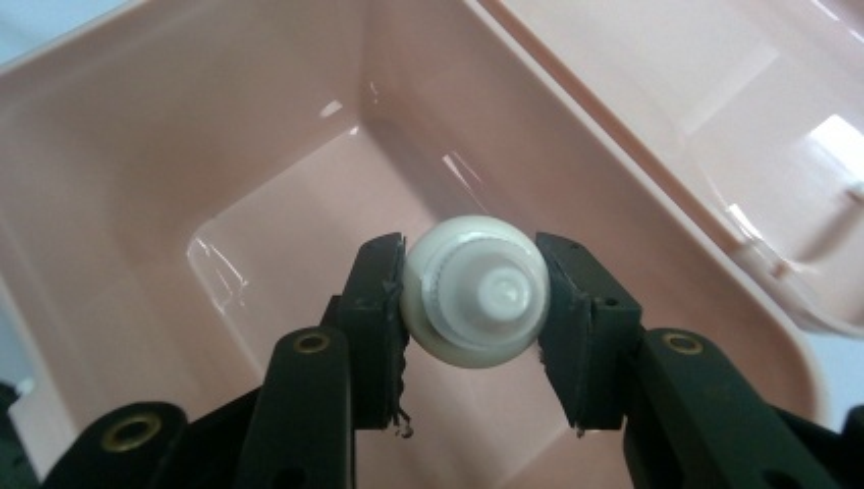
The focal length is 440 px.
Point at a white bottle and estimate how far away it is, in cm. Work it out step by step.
Pixel: (475, 278)
Opposite edges: (475, 216), (475, 367)
Span in the image = 367 - 216 = 151 px
Physical span ≈ 3.0 cm
Distance from the camera = focal length * physical span / span in the image = 440 * 3.0 / 151 = 8.7 cm
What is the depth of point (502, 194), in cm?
21.8
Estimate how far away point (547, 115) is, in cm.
14.7
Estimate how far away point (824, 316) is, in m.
0.116
